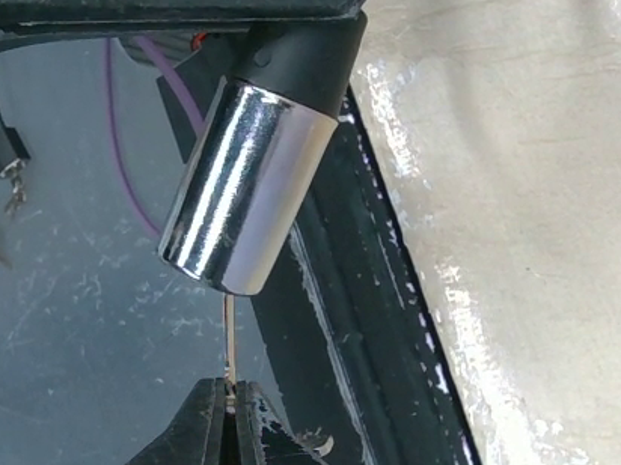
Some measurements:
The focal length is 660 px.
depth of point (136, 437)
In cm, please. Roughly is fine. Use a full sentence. Looking through the camera, point (136, 437) is about 50cm away.
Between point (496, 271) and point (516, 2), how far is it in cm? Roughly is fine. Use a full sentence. From point (516, 2) to point (496, 271) it is 15cm.
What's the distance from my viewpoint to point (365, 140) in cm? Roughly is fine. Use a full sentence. The z-distance from the camera to point (365, 140) is 41cm.
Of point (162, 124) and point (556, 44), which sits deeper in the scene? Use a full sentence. When point (162, 124) and point (556, 44) are compared by camera distance, the farther is point (162, 124).
